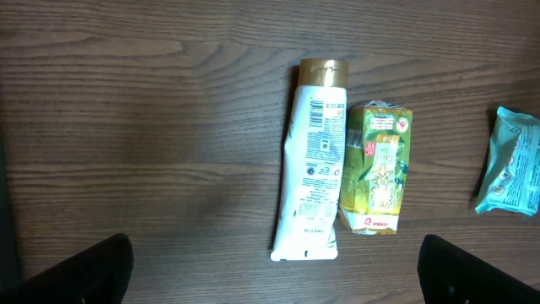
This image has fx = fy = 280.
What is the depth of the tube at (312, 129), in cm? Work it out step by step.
True size ≈ 20.4 cm
Edge pixels: (303, 259), (318, 59)
Apparent size = sqrt((318 - 303)^2 + (259 - 59)^2) = 201 px
Depth = focal length * true size / apparent size = 280 * 20.4 / 201 = 28.4 cm
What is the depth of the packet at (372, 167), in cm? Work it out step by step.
True size ≈ 6.2 cm
Edge pixels: (344, 164), (407, 171)
Apparent size = sqrt((407 - 344)^2 + (171 - 164)^2) = 63 px
Depth = focal length * true size / apparent size = 280 * 6.2 / 63 = 27.6 cm
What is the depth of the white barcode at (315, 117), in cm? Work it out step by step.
True size ≈ 2.5 cm
Edge pixels: (315, 127), (317, 100)
Apparent size = sqrt((317 - 315)^2 + (127 - 100)^2) = 27 px
Depth = focal length * true size / apparent size = 280 * 2.5 / 27 = 25.9 cm
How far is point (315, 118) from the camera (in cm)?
26.1
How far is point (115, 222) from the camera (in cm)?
27.5
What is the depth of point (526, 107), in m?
0.343
